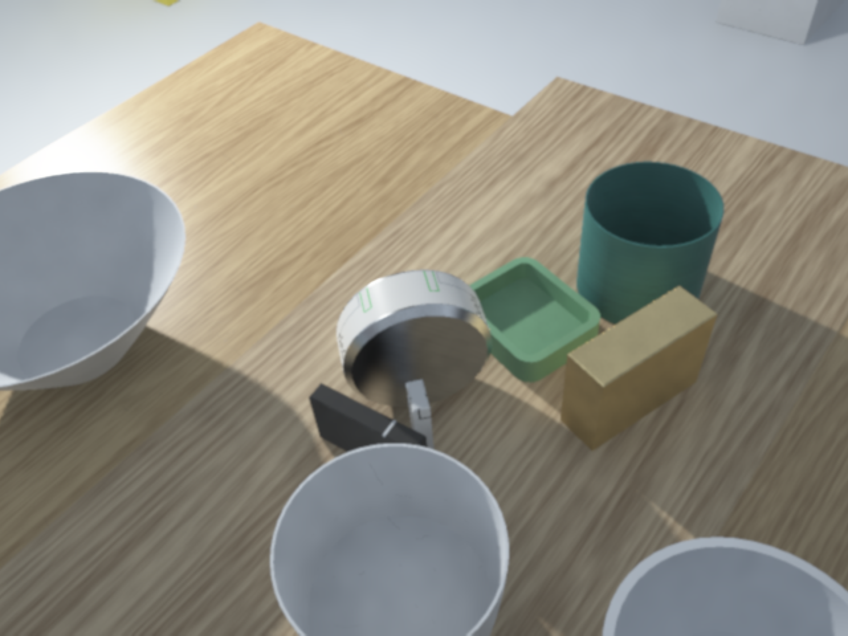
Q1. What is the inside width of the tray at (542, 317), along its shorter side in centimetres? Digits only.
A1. 5.2

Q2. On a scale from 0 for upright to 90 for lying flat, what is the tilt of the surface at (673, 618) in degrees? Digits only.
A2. 42

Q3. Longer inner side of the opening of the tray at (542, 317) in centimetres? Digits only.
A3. 6.4

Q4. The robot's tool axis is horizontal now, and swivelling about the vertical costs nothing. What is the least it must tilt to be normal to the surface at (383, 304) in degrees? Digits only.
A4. 71

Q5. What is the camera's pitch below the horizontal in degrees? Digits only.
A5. 48

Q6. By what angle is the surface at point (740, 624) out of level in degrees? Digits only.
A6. 45

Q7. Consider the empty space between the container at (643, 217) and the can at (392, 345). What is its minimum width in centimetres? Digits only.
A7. 7.9

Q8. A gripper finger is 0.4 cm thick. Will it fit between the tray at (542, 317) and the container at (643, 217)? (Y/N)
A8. Y

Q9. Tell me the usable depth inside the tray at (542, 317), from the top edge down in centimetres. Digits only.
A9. 1.4

